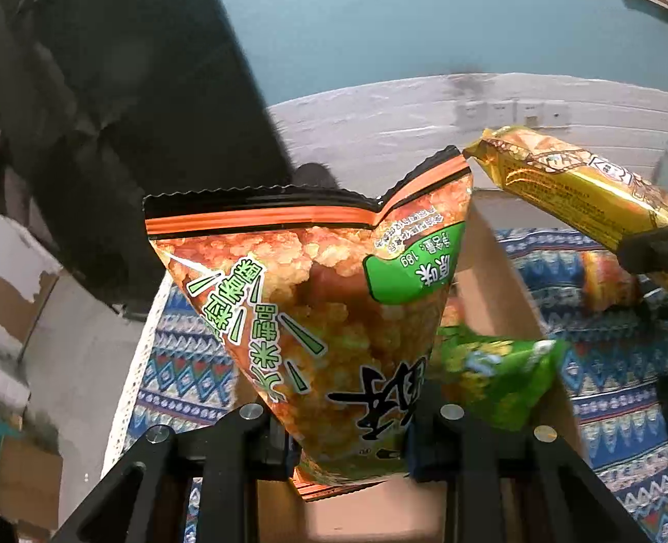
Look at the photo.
Distance (the golden pack located at 582,201, the open cardboard box located at 505,279)	13.9 centimetres
farther object (the black panel located at 108,103 | the spot at pixel 588,392)	The black panel located at 108,103
the golden pack located at 582,201 distance from viewpoint	10.7 centimetres
the orange snack bag located at 320,315 distance from lens	6.1 centimetres
the spot at pixel 340,482 rearward offset from the spot at pixel 191,202	2.6 centimetres
